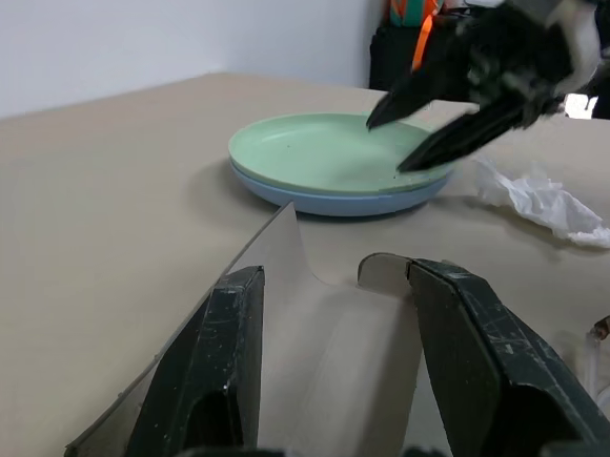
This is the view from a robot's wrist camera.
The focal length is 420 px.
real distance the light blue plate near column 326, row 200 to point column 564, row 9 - 15.9 centimeters.
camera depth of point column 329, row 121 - 42.7 centimeters.
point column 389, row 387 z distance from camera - 16.7 centimeters.
